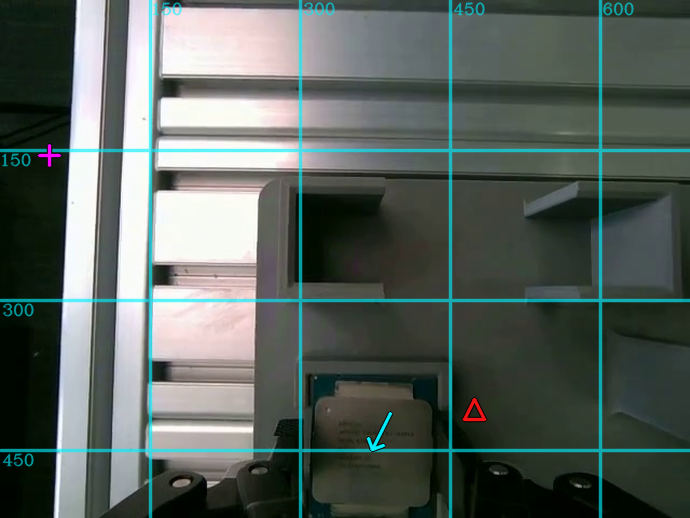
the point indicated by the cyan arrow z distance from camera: 15.1 cm
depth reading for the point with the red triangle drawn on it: 16.9 cm
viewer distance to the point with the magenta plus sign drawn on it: 102.0 cm
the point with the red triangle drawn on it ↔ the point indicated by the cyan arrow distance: 4.7 cm
